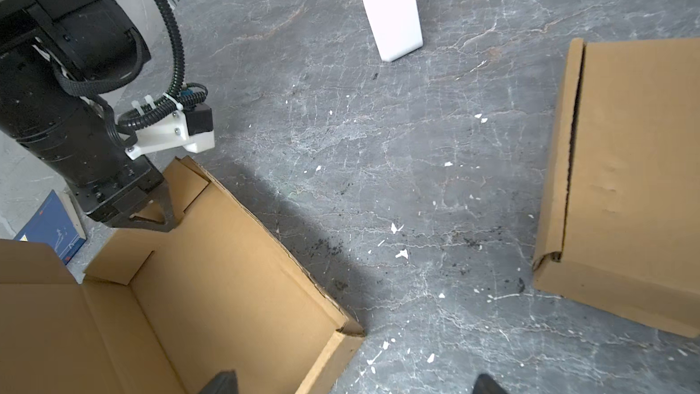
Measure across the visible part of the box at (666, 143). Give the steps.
Actual size ≈ 17.4 cm
Opposite edges: (666, 40), (666, 330)
Size in pixels = 330 - 40 = 290 px
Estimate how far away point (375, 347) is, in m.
0.25
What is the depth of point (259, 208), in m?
0.34
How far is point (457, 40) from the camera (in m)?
0.32
